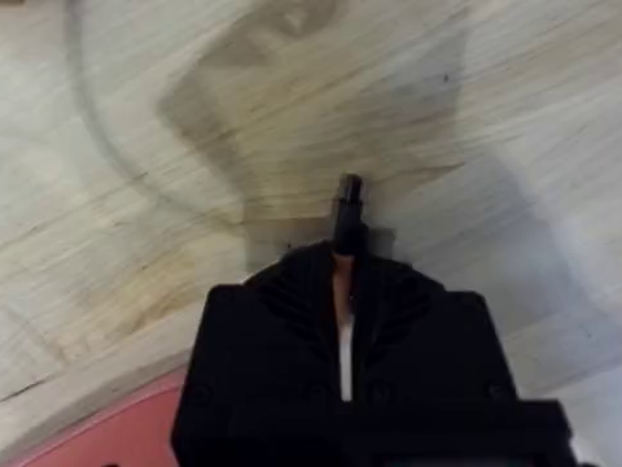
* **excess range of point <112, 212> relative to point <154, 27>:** 1.3 in
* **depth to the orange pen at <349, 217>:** 7.8 in
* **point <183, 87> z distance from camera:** 7.1 in
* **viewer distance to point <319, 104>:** 7.1 in
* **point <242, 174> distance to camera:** 7.6 in
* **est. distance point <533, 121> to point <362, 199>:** 2.9 in
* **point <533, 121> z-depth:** 7.0 in
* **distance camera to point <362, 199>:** 7.6 in
